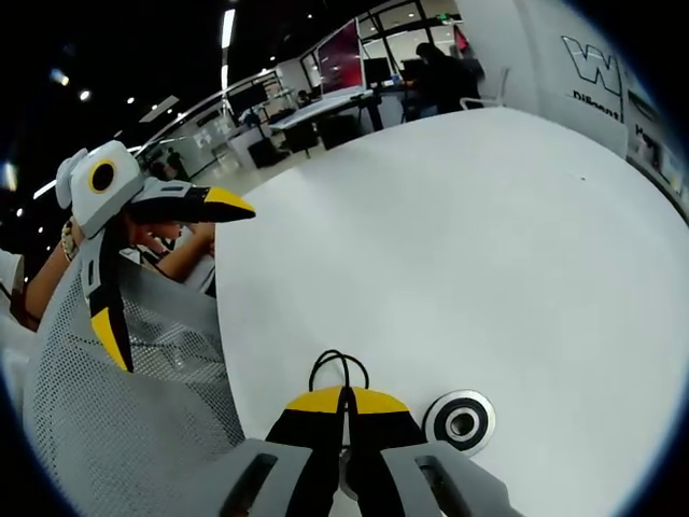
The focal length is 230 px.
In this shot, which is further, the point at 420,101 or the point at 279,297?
the point at 420,101

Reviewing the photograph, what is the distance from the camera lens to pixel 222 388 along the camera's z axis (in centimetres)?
17.2

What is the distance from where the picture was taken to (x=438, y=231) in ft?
0.703

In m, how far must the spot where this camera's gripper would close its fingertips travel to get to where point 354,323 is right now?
0.055

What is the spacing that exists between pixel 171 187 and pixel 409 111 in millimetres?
2017

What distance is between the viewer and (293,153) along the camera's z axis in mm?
3144

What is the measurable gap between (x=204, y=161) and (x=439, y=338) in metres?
5.687

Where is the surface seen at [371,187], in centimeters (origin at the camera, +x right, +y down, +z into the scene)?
(3.5, -12.4, 30.5)

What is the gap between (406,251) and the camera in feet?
0.684

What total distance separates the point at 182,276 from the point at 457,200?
688 millimetres

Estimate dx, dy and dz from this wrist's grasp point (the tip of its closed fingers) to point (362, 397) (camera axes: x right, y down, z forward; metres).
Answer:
(0.003, -0.007, -0.034)

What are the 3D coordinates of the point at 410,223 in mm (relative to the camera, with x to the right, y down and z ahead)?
(68, -56, 233)

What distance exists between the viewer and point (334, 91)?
1.811 feet

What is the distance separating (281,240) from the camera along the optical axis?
0.915 ft

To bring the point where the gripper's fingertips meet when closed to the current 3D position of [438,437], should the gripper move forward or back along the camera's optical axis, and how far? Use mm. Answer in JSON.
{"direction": "back", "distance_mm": 35}

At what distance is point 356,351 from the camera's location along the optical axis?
15.9 cm

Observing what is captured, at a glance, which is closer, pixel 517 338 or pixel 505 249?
pixel 517 338

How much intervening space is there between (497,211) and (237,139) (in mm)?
3662

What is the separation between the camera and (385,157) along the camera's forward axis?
0.372 m

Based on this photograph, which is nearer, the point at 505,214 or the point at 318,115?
the point at 505,214

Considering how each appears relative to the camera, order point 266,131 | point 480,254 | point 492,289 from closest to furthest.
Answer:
point 492,289, point 480,254, point 266,131

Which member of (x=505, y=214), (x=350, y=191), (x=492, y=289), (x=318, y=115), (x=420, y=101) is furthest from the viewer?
(x=420, y=101)

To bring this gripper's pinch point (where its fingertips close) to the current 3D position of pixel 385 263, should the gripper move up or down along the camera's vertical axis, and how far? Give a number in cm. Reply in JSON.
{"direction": "up", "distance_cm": 7.3}

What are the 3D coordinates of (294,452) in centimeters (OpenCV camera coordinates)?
(-1.5, 5.0, 4.9)

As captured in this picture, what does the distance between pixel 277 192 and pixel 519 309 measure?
41.6 centimetres

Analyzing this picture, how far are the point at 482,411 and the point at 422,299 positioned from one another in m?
0.098

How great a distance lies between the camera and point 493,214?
208mm
